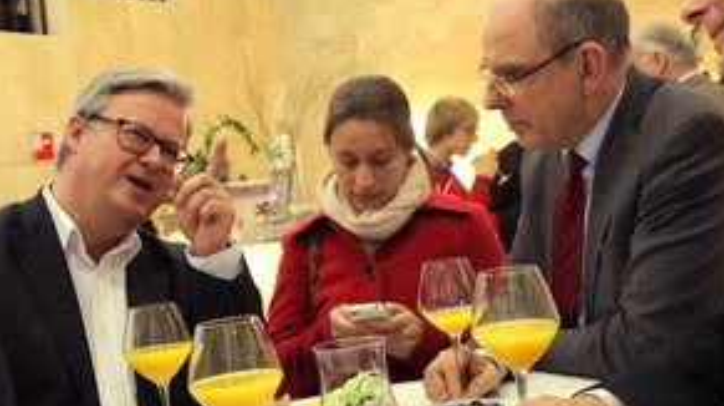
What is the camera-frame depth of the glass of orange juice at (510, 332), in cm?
161.0
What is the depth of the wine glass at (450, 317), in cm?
188.3
